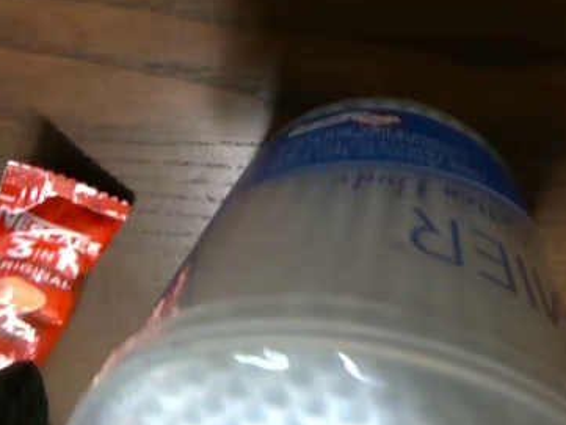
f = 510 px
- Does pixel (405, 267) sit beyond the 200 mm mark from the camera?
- No
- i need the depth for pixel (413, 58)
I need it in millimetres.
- 112 mm
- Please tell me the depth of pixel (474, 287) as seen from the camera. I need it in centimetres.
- 6.4 cm
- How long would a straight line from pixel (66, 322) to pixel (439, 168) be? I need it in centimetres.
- 14.2 cm
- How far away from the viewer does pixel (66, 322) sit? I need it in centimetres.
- 17.6 cm
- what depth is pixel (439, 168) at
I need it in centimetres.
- 8.8 cm
